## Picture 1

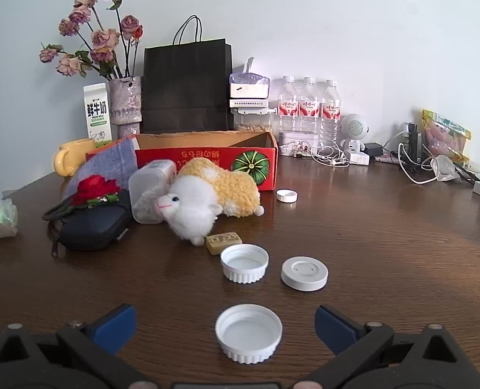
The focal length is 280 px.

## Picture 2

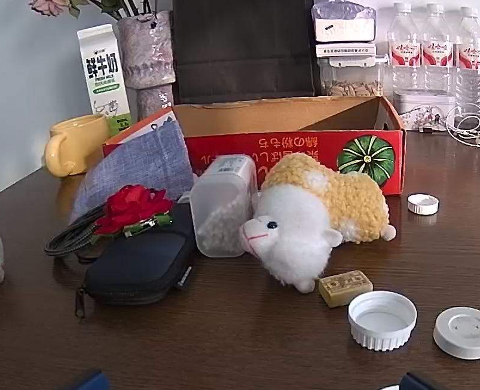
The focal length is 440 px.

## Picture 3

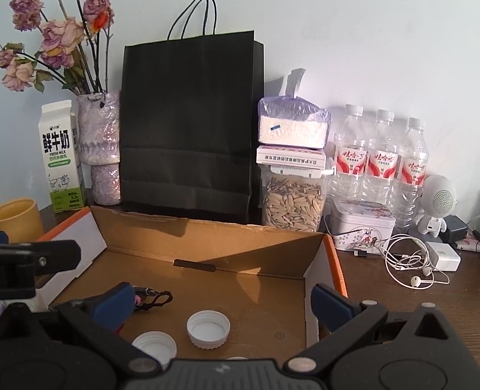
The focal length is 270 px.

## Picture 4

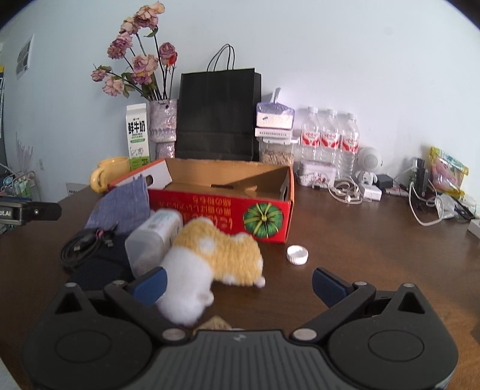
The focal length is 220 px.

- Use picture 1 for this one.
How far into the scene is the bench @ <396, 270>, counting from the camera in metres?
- The depth is 0.244 m.
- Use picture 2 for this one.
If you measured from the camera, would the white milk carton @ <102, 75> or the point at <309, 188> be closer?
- That's the point at <309, 188>.
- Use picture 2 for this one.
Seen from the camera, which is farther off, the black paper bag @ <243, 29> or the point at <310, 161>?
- The black paper bag @ <243, 29> is the more distant one.
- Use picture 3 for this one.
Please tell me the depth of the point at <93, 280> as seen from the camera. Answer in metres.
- Maybe 0.301 m.
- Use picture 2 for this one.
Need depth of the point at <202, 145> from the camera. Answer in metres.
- The depth is 0.463 m.
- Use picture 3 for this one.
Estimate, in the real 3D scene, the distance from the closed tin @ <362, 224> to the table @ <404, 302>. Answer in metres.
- Approximately 0.140 m.
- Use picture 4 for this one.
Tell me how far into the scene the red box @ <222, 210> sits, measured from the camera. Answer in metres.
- Looks like 0.331 m.
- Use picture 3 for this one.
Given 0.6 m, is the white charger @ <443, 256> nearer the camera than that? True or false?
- true
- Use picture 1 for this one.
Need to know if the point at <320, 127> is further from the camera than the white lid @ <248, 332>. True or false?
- true
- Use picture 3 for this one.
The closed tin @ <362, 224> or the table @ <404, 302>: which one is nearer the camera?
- The table, I think.
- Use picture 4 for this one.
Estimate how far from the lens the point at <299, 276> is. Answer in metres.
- The camera is 0.273 m from the point at <299, 276>.
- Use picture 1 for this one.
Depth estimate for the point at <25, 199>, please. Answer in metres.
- I'd estimate 0.461 m.
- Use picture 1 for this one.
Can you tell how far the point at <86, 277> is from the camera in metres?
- That's 0.225 m.
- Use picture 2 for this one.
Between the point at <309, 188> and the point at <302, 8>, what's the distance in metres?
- The distance is about 0.506 m.
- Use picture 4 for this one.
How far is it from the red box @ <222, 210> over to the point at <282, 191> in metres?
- Somewhere around 0.203 m.
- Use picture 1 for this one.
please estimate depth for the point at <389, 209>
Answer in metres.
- The point at <389, 209> sits about 0.397 m away.
